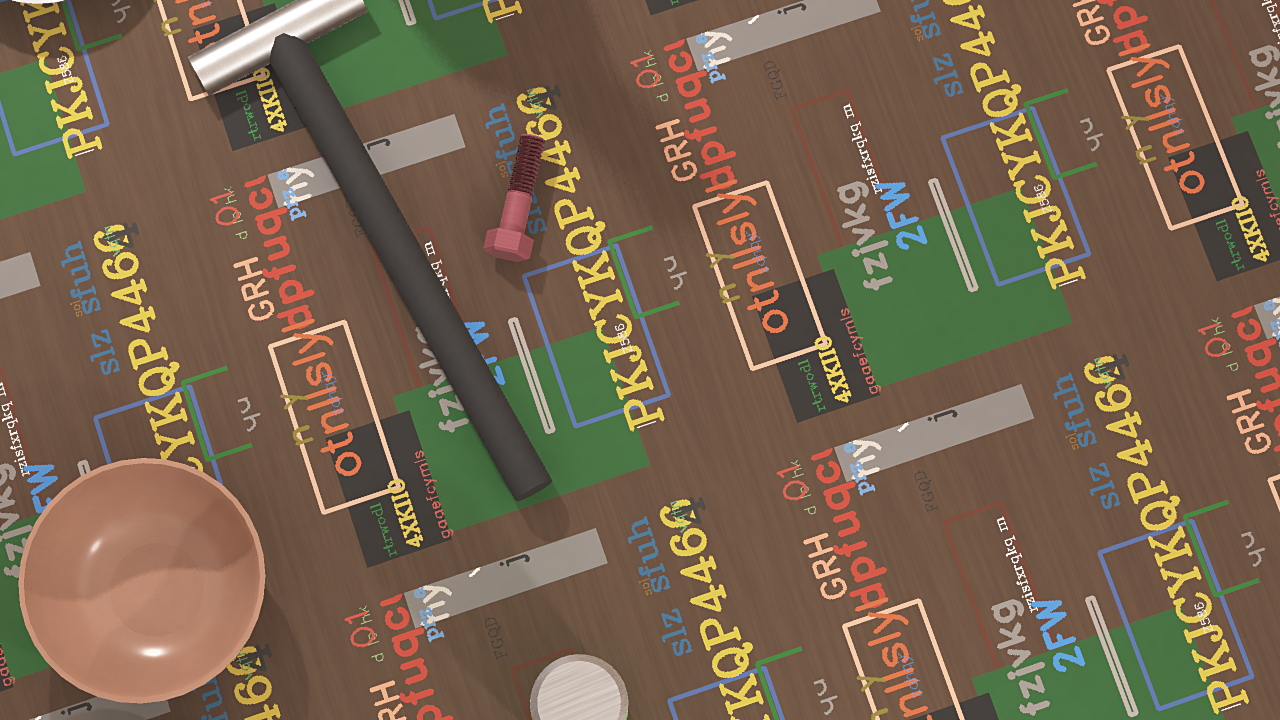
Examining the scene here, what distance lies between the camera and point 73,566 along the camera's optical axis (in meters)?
1.56

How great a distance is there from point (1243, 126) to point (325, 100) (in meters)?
0.56

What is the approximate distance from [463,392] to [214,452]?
0.15m

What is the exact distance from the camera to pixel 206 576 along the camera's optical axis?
157.5cm

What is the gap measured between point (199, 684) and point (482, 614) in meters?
0.17

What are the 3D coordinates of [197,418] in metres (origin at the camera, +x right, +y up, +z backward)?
(-0.266, -0.035, -1.598)

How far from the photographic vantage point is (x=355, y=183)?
1602 millimetres

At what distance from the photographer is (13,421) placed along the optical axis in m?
1.60

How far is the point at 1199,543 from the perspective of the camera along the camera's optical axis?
5.209ft

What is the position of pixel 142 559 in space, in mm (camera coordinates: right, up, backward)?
(-295, -118, -1577)

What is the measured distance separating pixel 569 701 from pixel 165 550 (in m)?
0.29

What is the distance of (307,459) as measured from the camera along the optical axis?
1594 millimetres

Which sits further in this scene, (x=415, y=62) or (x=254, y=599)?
(x=415, y=62)

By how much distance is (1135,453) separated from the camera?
62.92 inches

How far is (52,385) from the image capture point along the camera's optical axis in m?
1.60

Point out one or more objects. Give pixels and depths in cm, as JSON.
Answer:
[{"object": "bowl", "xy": [141, 580], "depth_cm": 157.4}]
